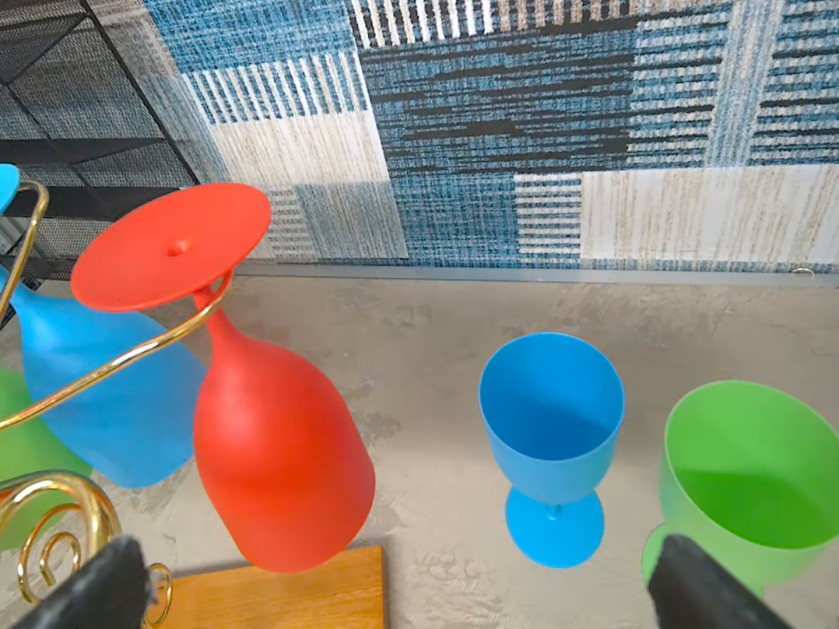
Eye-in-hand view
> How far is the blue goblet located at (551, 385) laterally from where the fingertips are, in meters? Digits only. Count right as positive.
0.106
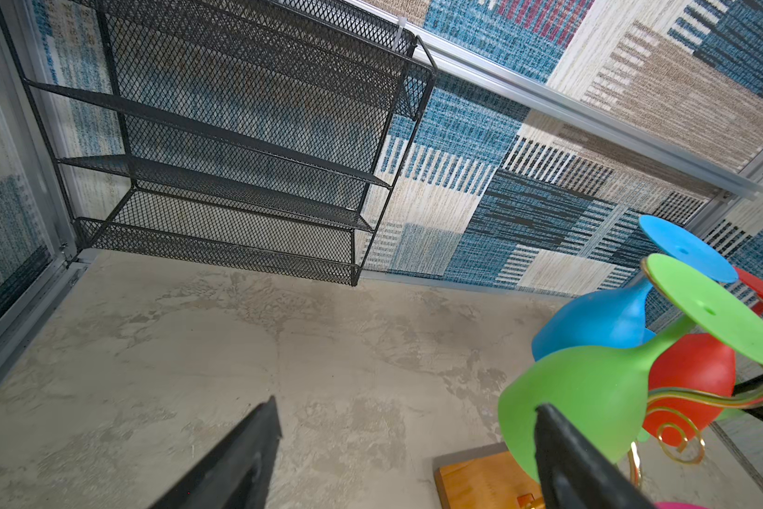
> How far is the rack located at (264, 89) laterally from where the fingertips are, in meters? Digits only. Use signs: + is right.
-0.184
